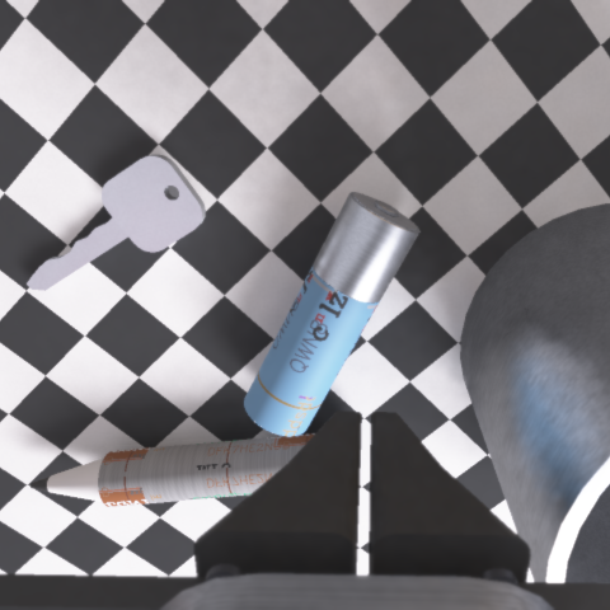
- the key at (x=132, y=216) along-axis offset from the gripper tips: 37 millimetres.
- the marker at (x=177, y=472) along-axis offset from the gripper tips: 30 millimetres.
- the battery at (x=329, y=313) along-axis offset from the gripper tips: 23 millimetres.
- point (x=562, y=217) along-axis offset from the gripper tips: 43 millimetres.
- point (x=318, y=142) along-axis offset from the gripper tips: 42 millimetres.
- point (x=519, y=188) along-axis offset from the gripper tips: 44 millimetres.
